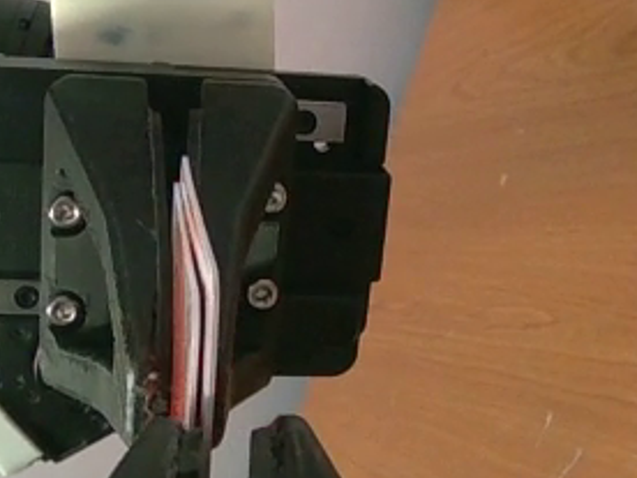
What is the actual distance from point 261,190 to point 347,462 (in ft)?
1.838

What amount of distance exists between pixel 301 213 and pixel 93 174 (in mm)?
64

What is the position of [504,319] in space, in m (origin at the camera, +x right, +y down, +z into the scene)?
(0.110, 0.047, 0.563)

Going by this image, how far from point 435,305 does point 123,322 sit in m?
0.531

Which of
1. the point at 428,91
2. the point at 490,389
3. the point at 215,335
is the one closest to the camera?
the point at 215,335

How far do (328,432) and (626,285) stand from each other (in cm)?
33.1

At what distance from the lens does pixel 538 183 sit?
578 mm

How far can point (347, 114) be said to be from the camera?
0.209 m

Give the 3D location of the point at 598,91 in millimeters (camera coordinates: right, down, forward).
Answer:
(166, -89, 551)

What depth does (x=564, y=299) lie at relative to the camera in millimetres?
515

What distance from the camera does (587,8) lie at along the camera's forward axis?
59.6cm

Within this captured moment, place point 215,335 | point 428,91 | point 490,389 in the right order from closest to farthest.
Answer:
point 215,335, point 490,389, point 428,91

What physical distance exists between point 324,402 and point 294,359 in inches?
22.57

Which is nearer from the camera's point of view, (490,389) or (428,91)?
(490,389)

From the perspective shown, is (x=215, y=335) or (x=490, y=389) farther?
(x=490, y=389)

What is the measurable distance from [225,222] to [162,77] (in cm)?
4.9

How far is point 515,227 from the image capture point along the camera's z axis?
58.7 cm

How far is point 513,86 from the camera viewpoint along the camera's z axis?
65.4cm

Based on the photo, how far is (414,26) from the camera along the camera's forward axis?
93.2 centimetres

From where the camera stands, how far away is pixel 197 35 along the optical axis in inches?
7.83

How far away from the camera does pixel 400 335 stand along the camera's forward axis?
0.682m

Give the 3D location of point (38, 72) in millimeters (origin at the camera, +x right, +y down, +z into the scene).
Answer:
(-58, -34, 181)

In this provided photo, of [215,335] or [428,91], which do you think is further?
[428,91]
